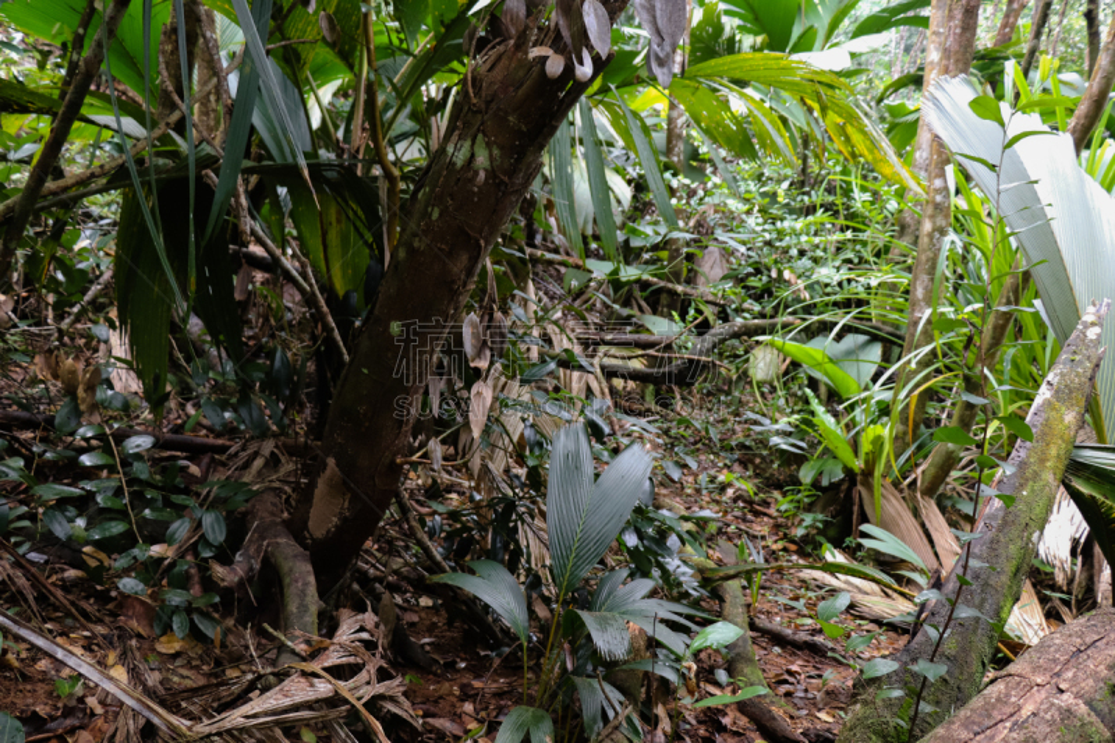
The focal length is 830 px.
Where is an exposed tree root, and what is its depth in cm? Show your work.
Location: (283, 563)
Edge pixels: (251, 501), (297, 660)
Size in pixels = sqrt((297 - 251)^2 + (660 - 501)^2) = 166 px
Actual size ≈ 45.8 cm
Depth = focal length * actual size / size in pixels = 830 * 45.8 / 166 = 229.0 cm
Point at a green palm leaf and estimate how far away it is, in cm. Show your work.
Location: (587, 503)
Edge pixels: (563, 594), (583, 424)
Size in pixels = sqrt((583 - 563)^2 + (594 - 424)^2) = 171 px
Actual size ≈ 44.1 cm
Depth = focal length * actual size / size in pixels = 830 * 44.1 / 171 = 214.1 cm
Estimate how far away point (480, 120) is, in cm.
183.7
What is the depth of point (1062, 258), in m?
2.734
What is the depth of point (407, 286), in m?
2.004
